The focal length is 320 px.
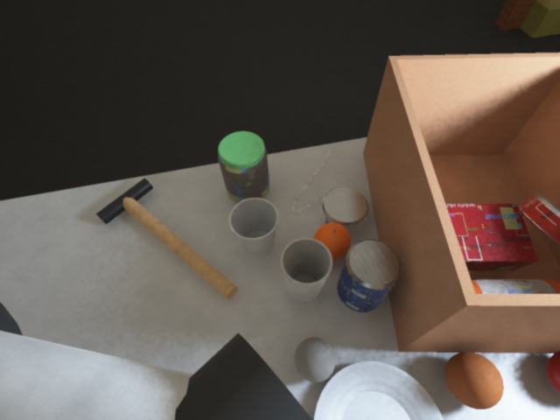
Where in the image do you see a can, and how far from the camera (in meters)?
(367, 275), 0.421 meters

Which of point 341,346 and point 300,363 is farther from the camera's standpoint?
point 341,346

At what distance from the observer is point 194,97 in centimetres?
218.4

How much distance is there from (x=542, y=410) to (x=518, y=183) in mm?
396

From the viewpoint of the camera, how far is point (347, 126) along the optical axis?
6.496 feet

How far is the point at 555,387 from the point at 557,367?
0.097 ft

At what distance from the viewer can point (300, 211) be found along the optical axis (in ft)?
2.001

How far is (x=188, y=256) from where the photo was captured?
538 mm

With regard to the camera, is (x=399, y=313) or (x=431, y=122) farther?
(x=431, y=122)

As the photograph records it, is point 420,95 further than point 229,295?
Yes

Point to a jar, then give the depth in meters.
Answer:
(244,165), 0.529 meters

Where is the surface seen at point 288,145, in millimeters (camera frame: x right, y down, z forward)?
(50, -383, 1902)

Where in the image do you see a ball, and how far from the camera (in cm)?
[314,360], 41.5 cm

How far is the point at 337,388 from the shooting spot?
43.4 centimetres

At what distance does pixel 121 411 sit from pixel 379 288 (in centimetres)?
31.7

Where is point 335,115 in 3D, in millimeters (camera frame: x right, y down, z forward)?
(355, -600, 2038)

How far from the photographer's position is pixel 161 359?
18.61 inches

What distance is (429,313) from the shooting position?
1.199 ft

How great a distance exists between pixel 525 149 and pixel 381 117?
11.78 inches

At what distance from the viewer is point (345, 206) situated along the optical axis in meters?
0.574
